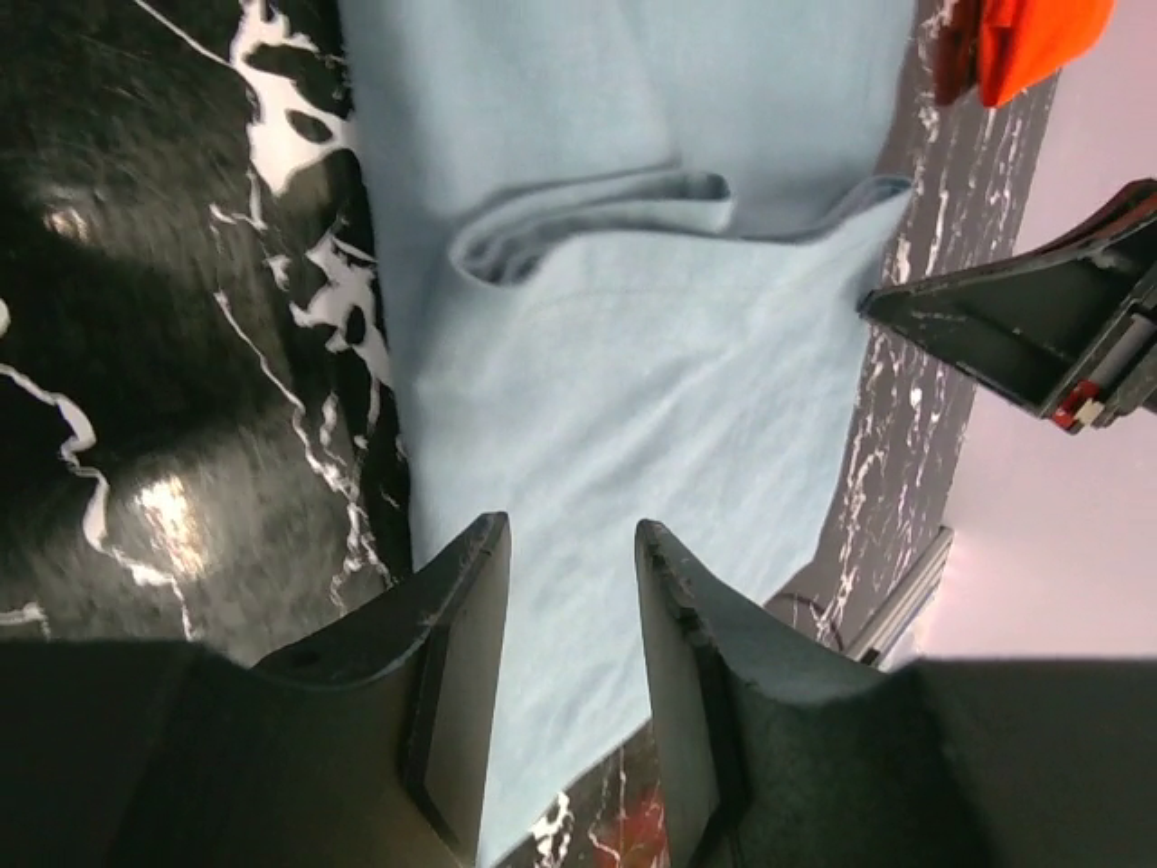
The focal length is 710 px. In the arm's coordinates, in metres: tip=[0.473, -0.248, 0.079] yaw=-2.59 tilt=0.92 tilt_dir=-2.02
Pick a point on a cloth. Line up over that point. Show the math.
Cloth: at (637, 217)
Where the gripper would land: (451, 471)
Gap right in the image ≈ 0.058 m
Gap up in the image ≈ 0.057 m
Image right, in the arm's axes = (cos(yaw), sin(yaw)) = (cos(-2.59), sin(-2.59)) = (-0.852, -0.524)
Image up, in the arm's axes = (-sin(yaw), cos(yaw)) = (0.524, -0.852)
Move = gap right × image right + gap up × image up = 0.058 × (-0.852, -0.524) + 0.057 × (0.524, -0.852) = (-0.020, -0.079) m
Goal = tip + move = (0.473, -0.248) + (-0.020, -0.079) = (0.453, -0.327) m
Distance to move = √((-0.020)² + (-0.079)²) = 0.081 m
Lined up already (within 0.02 m)? 0.081 ≥ 0.02, so no
